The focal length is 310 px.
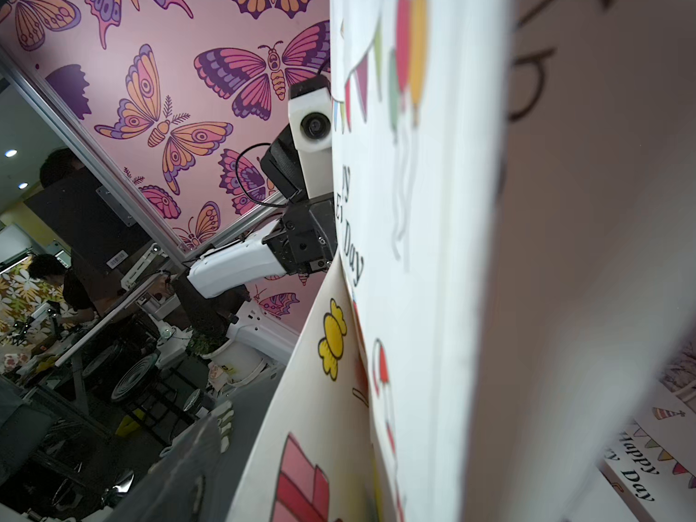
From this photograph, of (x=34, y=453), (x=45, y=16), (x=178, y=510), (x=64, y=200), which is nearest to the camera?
(x=178, y=510)

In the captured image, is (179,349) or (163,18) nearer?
(163,18)

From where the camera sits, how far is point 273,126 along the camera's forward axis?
67.9 cm

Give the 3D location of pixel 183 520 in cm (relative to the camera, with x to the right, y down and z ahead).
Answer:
(-4.2, 6.2, 7.8)

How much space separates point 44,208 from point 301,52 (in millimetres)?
669

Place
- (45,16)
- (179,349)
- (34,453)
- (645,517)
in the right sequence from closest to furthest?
(645,517) < (45,16) < (179,349) < (34,453)

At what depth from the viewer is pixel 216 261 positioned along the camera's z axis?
1.397ft

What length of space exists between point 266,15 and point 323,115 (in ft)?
1.791

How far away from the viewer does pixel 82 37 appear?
562mm

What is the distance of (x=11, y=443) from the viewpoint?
1734mm

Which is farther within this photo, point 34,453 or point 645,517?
point 34,453

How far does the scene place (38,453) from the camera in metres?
1.927

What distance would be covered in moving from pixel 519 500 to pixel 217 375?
110.6 cm

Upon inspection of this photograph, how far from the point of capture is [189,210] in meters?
0.723

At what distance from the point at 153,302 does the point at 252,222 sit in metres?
0.394

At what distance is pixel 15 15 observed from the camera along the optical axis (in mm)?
532

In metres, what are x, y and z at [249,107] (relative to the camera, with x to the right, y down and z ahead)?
(-0.214, -0.310, 0.656)

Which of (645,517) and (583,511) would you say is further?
(583,511)

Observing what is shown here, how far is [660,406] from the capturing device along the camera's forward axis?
42.5 cm

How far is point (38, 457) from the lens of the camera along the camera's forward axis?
191.4 centimetres

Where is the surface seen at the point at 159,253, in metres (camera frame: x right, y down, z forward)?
(-0.530, -0.020, 0.841)

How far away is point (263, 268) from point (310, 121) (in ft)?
0.776

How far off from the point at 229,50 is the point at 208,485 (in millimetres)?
722
